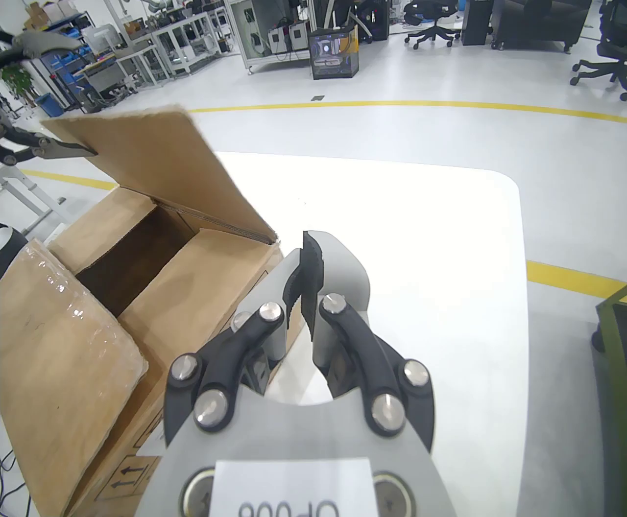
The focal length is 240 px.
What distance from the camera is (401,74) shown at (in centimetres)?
219.9

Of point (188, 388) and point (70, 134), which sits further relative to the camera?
point (70, 134)

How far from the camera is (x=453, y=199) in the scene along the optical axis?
39.1 centimetres

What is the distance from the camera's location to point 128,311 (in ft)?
0.72

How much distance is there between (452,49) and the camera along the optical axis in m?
2.40

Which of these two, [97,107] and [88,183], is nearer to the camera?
[88,183]

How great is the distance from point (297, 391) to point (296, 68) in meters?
3.61

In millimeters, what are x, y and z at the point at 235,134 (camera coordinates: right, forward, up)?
(-600, 2104, 1051)

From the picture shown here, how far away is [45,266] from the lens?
0.792ft

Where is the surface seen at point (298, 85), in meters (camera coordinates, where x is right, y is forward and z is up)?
(-0.037, 2.512, 1.815)

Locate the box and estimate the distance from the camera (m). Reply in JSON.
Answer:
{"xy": [205, 265], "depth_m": 0.225}

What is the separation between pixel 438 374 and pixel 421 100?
87.58 inches

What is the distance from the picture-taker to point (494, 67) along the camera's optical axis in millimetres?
1960

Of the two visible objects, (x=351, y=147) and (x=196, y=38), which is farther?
(x=196, y=38)

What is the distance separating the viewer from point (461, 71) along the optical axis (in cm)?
202.5

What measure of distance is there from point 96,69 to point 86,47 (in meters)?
0.68

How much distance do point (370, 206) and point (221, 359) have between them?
400 millimetres

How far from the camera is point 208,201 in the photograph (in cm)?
20.3
